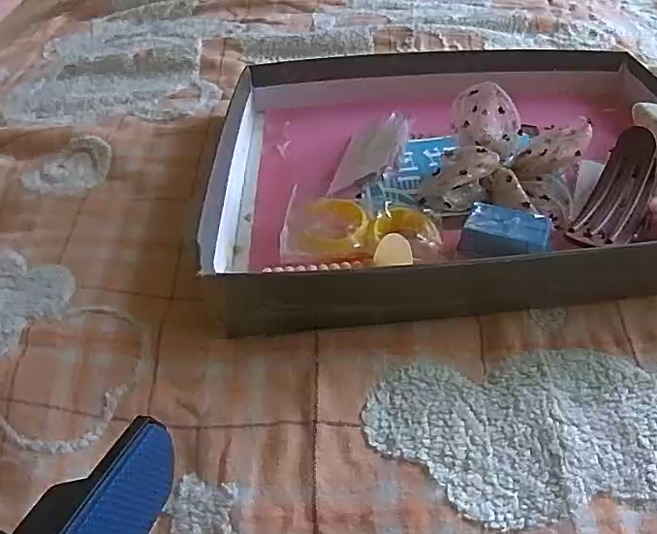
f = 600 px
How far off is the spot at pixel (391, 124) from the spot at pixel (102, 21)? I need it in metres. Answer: 0.473 m.
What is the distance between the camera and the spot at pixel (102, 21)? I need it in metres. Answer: 0.645 m.
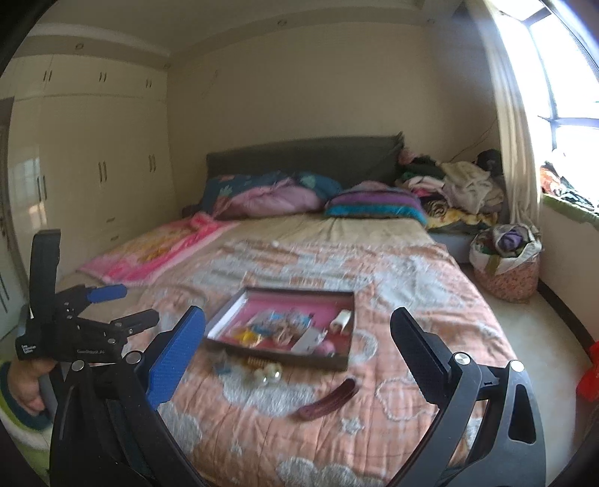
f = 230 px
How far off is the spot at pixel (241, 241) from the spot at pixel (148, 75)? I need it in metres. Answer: 2.974 m.
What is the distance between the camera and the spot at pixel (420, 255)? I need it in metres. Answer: 0.778 m.
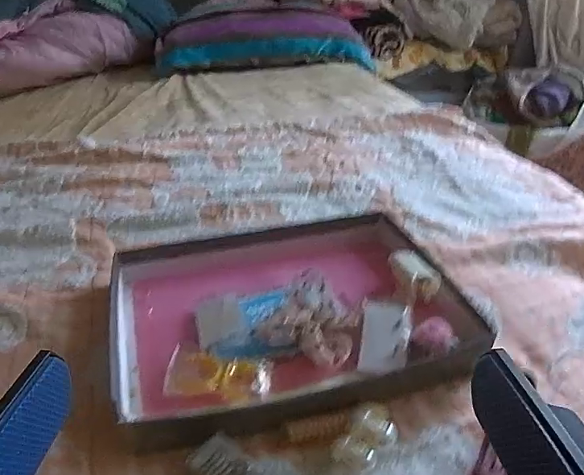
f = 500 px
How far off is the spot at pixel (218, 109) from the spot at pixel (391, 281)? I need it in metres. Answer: 0.657 m.
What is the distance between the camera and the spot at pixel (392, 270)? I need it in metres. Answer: 0.514 m.
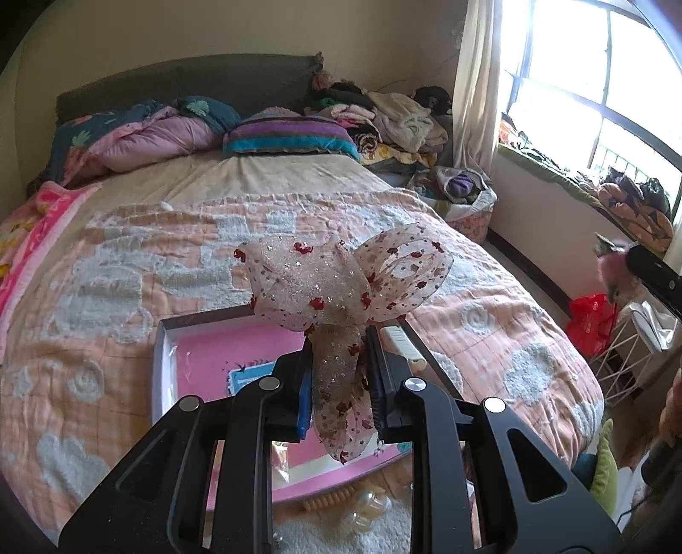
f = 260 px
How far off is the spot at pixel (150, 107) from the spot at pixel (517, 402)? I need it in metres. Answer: 1.615 m.
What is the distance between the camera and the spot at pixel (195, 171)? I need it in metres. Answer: 0.810 m.
